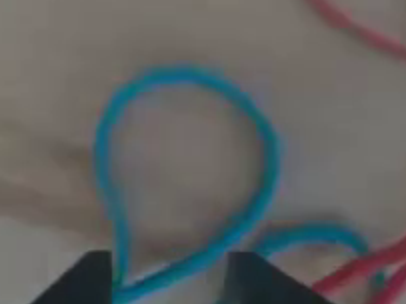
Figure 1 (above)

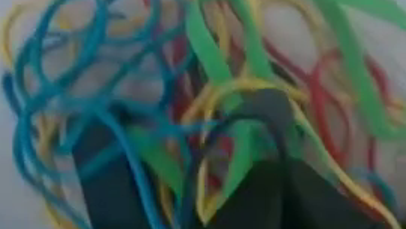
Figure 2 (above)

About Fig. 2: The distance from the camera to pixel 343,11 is 7 in.
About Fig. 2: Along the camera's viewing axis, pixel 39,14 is 7 in out.
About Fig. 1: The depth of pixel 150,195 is 5 in.
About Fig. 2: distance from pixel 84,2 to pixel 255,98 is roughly 3 in
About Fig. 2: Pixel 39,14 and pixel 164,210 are 4 in apart.
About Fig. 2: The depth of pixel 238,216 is 3 in.
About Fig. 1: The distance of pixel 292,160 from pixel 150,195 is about 1 in.
